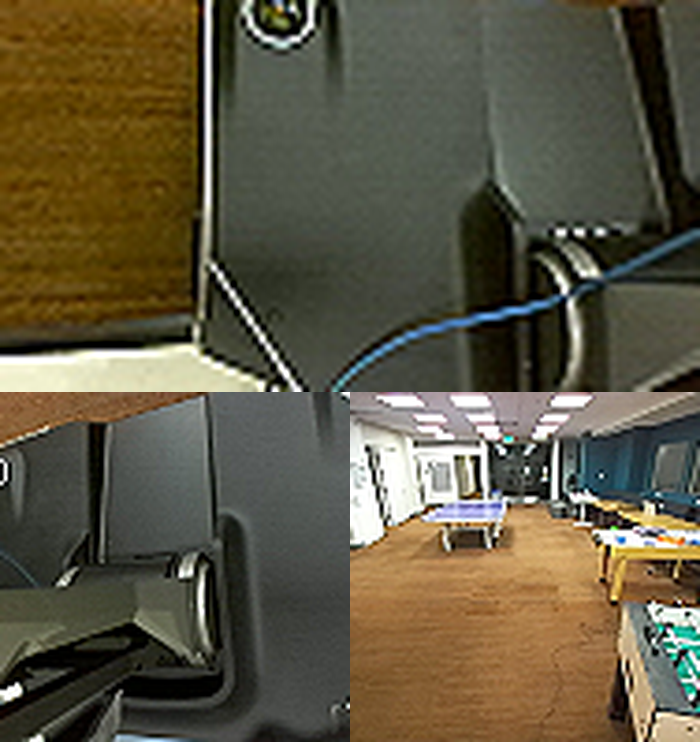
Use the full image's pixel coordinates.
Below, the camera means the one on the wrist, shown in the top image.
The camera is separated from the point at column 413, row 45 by 456 millimeters.
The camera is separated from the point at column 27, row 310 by 659 millimeters.
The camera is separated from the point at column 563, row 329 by 344 millimeters.
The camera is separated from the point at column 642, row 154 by 512 millimeters.
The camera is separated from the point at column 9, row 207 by 668 millimeters.
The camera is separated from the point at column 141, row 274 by 672 millimeters.
